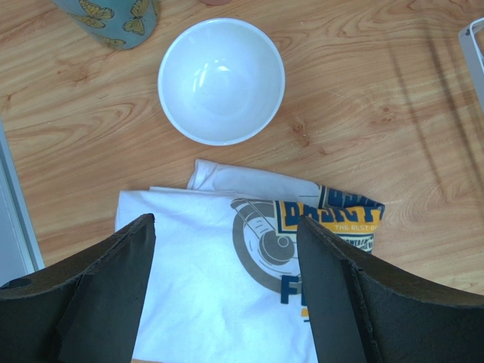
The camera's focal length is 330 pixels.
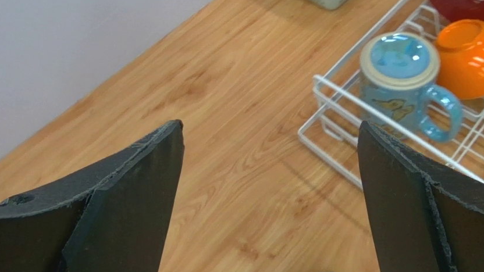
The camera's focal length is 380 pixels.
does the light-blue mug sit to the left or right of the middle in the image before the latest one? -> left
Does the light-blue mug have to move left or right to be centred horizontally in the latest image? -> left
